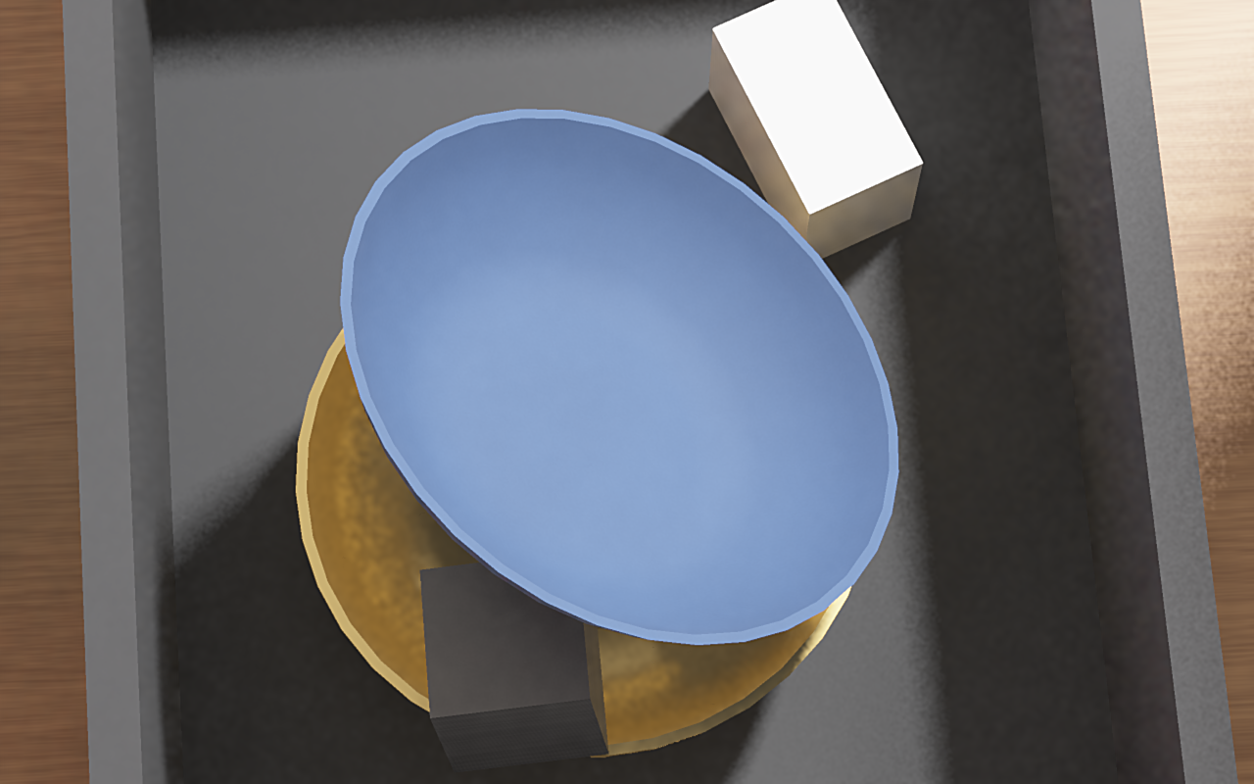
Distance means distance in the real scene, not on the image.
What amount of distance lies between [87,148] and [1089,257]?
0.945ft

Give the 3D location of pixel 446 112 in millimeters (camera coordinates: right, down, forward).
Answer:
(-56, -86, 1209)

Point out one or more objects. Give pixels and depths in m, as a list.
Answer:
- block [813,122]: 1.157 m
- cube [507,673]: 1.051 m

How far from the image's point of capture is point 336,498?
1.136 m

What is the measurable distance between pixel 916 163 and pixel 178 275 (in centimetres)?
22.7

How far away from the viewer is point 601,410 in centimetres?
108.9

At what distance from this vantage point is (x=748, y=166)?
120.4cm

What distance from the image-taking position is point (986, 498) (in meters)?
1.173

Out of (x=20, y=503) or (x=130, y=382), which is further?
(x=20, y=503)

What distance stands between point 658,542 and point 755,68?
0.166m

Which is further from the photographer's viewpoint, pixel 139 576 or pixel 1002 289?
pixel 1002 289

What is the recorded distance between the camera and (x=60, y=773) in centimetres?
114.9

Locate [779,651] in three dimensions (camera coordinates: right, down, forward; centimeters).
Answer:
(4.4, 7.4, 112.2)

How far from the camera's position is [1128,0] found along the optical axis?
109.5 cm

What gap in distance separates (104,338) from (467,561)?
0.495 feet

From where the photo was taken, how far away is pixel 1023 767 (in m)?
1.148

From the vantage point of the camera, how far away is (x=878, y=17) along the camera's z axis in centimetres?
121.9
